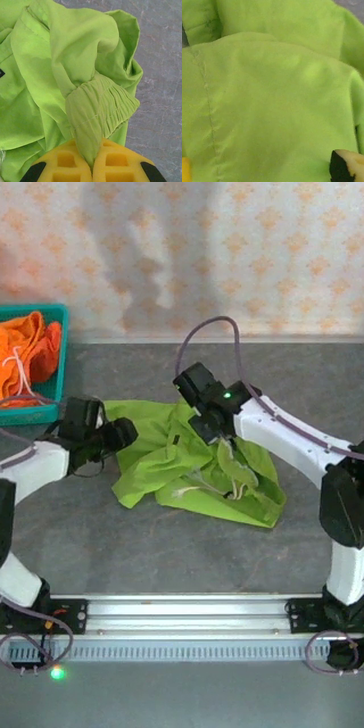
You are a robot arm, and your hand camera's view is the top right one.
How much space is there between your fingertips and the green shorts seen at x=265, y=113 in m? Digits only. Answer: 0.03
